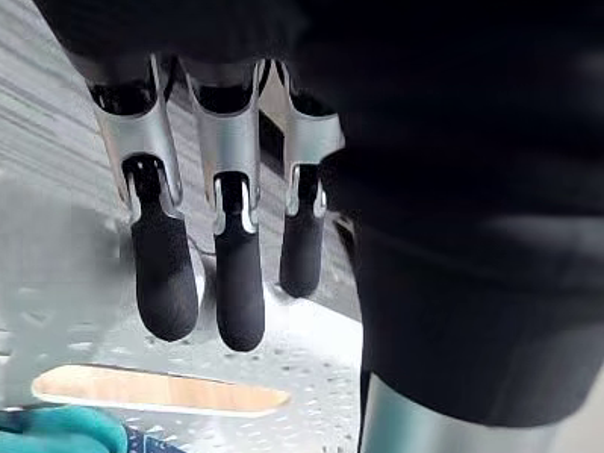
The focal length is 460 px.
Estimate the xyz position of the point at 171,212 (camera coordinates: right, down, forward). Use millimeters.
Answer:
(-38, -4, 135)

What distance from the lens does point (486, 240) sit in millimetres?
62

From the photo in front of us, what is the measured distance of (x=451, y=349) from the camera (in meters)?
0.07

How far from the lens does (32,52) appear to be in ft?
4.00

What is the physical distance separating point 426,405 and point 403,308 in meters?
0.02

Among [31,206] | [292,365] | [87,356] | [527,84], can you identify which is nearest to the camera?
[527,84]

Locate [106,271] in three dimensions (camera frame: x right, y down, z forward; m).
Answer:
(-0.057, 0.014, 0.136)

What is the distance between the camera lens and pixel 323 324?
214mm

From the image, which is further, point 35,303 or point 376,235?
point 35,303

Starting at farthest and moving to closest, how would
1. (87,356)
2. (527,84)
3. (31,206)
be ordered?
(87,356)
(31,206)
(527,84)

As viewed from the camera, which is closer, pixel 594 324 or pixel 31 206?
pixel 594 324

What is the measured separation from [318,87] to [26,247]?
9.0 centimetres

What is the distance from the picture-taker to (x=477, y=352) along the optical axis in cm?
6.8

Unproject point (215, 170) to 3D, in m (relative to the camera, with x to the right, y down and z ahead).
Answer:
(-0.028, -0.018, 0.151)

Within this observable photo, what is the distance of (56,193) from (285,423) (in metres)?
0.19

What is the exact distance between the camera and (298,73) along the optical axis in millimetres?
76

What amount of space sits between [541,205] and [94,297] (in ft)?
0.42

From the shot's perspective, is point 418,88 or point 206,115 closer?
point 418,88

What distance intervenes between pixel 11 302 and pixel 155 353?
0.190 ft

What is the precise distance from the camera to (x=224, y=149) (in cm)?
14.7

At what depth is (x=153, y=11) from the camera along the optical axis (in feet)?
0.27

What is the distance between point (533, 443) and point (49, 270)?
12.3cm

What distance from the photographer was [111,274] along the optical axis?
0.451ft
